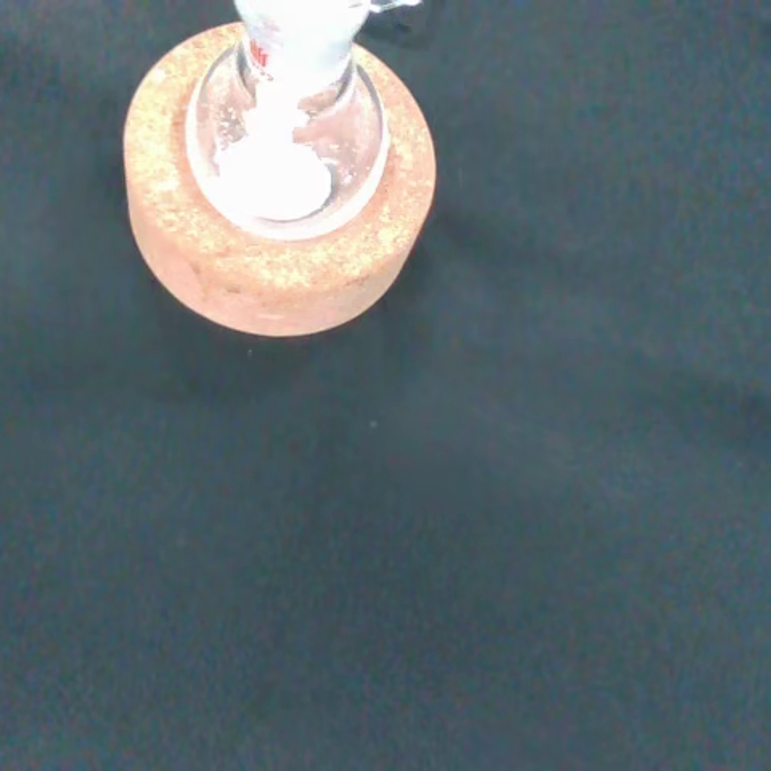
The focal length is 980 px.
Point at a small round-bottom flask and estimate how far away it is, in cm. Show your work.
Location: (288, 140)
Edges: (187, 120), (384, 120)
Apparent span = 384 - 187 = 197 px
Real span ≈ 4.8 cm
Distance = focal length · real span / apparent span = 980 · 4.8 / 197 = 23.9 cm
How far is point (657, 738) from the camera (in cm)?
24.4
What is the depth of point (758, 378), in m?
0.28
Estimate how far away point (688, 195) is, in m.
0.30
